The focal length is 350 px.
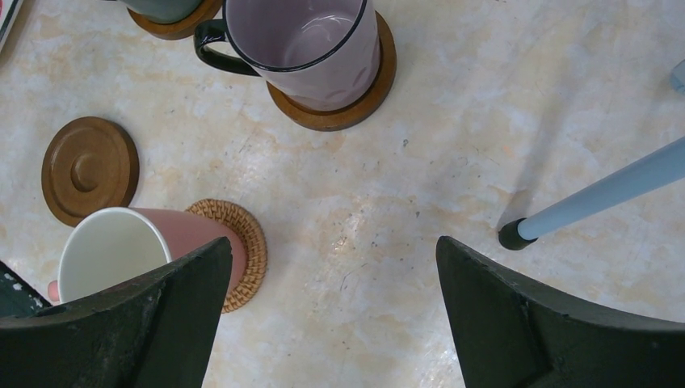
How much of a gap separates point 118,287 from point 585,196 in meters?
0.194

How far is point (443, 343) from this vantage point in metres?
0.259

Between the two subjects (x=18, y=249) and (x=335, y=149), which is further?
(x=18, y=249)

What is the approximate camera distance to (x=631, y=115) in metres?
0.239

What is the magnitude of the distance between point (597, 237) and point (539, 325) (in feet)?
0.695

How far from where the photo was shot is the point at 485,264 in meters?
0.108

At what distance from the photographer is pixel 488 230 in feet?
0.841

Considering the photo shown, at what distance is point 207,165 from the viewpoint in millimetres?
316

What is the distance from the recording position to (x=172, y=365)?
0.094 metres

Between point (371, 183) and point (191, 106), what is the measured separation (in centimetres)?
18.5

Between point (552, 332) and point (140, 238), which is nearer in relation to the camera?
point (552, 332)

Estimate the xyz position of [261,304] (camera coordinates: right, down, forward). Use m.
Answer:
(-0.069, 0.091, 0.294)

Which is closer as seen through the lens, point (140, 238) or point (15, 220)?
point (140, 238)

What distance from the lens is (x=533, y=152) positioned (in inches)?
9.93

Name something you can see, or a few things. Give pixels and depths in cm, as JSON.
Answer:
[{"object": "woven tan coaster", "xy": [245, 242], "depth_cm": 29.5}, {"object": "counter", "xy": [420, 161], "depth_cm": 27.1}]

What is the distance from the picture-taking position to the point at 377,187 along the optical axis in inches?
10.93

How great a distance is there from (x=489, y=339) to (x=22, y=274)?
1.508 feet

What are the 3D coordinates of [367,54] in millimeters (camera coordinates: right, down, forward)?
(16, -92, 226)
